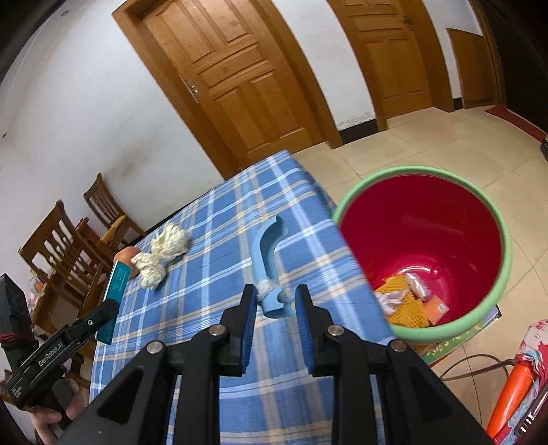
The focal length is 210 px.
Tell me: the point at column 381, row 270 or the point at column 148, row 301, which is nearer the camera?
The point at column 148, row 301
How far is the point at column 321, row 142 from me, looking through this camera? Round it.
167 centimeters
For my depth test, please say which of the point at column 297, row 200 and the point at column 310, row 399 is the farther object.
The point at column 297, row 200
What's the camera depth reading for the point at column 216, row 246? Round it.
32 centimeters
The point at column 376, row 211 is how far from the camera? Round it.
31 centimeters
